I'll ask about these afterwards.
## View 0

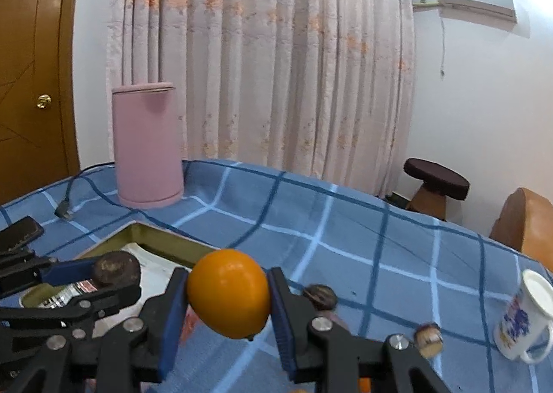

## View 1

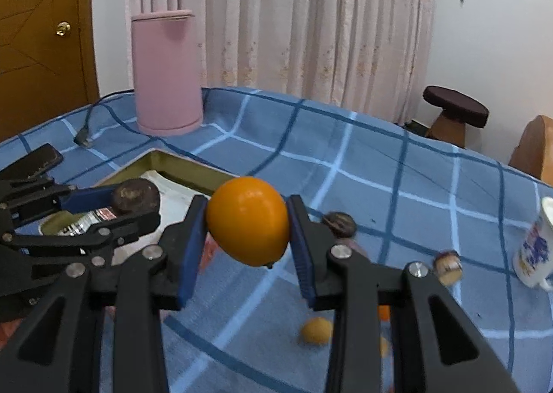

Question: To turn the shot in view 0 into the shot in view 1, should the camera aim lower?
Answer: yes

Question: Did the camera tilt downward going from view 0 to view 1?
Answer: yes

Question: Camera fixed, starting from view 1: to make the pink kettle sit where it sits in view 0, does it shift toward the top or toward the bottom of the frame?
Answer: toward the bottom

